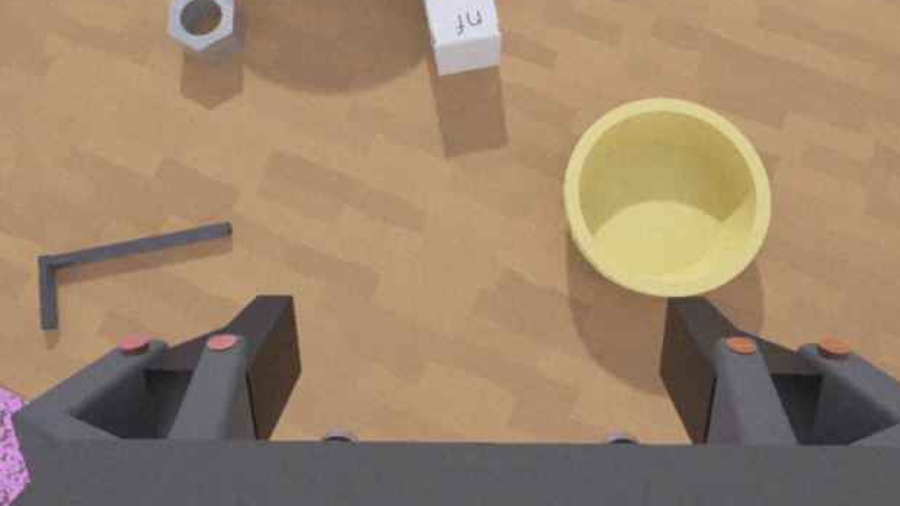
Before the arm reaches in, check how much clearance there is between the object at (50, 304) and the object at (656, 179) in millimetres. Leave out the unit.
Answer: 127
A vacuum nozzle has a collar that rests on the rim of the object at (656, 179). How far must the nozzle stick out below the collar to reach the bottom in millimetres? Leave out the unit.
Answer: 20
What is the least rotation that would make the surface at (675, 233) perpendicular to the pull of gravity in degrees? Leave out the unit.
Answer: 0
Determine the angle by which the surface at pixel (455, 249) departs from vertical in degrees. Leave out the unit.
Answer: 90
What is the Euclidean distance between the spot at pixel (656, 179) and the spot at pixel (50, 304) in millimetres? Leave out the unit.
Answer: 234
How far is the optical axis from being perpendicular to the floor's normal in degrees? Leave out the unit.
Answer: 81
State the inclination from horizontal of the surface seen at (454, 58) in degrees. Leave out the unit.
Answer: 90
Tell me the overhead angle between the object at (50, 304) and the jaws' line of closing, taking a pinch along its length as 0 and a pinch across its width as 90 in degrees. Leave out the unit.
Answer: 11
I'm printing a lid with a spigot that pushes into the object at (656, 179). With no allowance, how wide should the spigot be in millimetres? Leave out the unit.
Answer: 62
